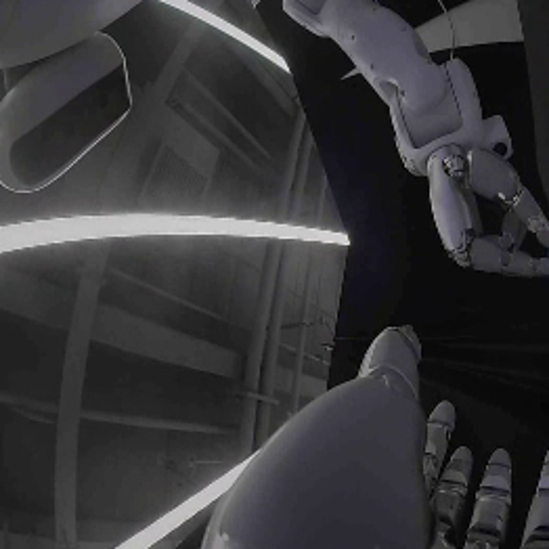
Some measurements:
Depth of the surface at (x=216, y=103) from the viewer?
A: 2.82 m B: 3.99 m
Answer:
A
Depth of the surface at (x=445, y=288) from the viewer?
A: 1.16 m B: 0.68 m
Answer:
A
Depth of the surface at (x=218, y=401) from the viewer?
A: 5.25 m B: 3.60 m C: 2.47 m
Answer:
C
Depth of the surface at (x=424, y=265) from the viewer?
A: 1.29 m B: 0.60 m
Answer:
A
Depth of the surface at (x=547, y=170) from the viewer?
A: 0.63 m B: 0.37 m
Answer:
B
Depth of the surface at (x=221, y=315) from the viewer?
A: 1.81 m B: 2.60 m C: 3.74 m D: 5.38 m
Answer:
B
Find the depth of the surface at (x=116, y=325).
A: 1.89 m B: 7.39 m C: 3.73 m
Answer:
A
